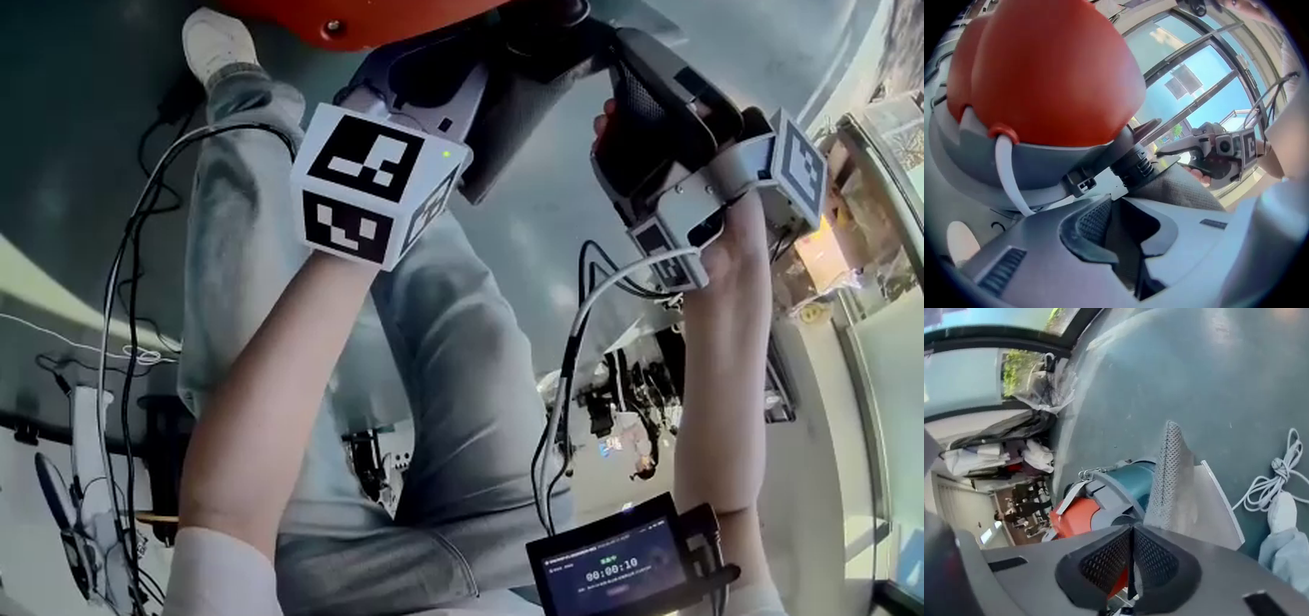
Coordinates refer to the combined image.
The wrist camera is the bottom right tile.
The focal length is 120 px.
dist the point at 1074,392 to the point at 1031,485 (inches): 136
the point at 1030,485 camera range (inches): 125
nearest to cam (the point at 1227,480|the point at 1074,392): point at 1227,480
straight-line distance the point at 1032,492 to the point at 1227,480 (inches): 165
